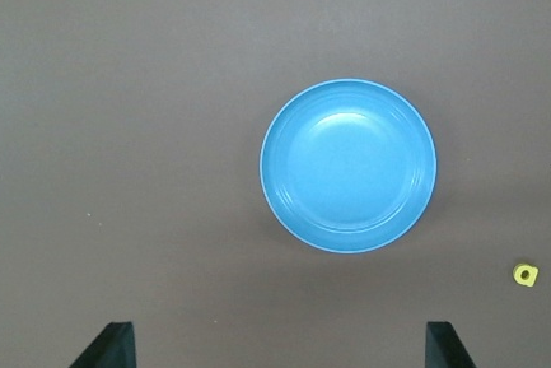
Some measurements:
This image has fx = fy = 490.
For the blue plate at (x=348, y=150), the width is 0.197 metres.
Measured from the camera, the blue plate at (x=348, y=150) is 0.570 metres away.
